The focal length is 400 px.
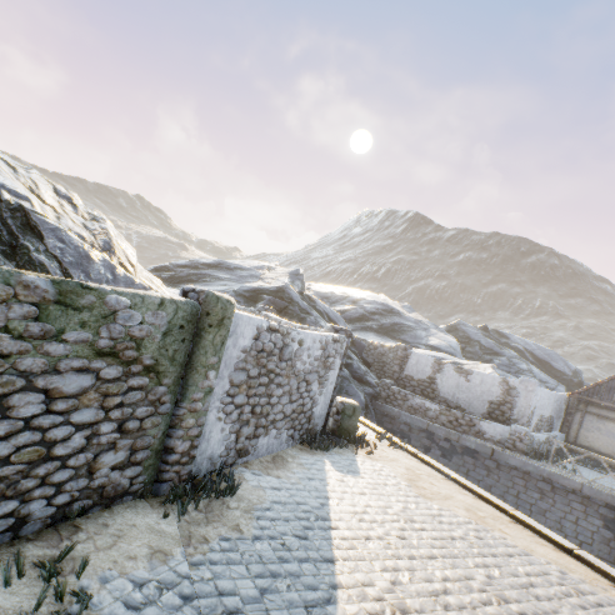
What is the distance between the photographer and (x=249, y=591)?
440cm

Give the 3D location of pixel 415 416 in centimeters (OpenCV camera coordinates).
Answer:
(522, 542, 1955)

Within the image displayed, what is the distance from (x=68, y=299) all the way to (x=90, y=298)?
0.84ft

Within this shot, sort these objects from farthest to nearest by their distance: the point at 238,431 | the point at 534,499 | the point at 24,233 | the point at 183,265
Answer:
1. the point at 183,265
2. the point at 534,499
3. the point at 238,431
4. the point at 24,233

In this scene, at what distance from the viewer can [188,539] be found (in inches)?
197

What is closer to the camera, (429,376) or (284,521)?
(284,521)

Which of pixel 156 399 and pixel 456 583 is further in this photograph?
pixel 456 583

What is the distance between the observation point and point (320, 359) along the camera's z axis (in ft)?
33.5

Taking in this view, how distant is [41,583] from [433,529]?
6488mm

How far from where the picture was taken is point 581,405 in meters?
20.9

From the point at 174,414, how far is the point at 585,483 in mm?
16555

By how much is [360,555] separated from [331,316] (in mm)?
17570

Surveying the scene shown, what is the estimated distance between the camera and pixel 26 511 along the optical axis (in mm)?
4174

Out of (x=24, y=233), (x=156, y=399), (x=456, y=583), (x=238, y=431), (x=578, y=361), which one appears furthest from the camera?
(x=578, y=361)

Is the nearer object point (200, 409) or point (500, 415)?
point (200, 409)

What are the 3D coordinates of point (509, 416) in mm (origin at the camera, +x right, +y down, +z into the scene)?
(9022, 5006, 18307)

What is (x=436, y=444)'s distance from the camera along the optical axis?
18.7 meters

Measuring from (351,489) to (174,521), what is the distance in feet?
13.6

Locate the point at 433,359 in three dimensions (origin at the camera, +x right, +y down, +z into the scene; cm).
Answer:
(638, 276, 2082)

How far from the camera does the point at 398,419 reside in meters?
20.1

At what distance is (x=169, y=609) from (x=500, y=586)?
5144 millimetres

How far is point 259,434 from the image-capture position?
8.31m

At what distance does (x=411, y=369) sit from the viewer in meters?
21.3
